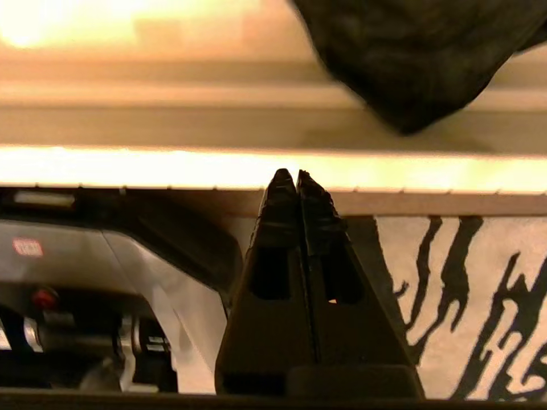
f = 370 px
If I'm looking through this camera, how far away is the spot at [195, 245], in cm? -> Close to 48.3 centimeters.
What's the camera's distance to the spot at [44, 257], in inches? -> Approximately 17.1 inches.
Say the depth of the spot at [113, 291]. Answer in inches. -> That's 17.7 inches.
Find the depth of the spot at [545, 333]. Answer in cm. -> Close to 82.0 centimeters.
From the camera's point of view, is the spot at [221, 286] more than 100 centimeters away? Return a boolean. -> False
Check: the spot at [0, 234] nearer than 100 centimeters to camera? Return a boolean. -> True
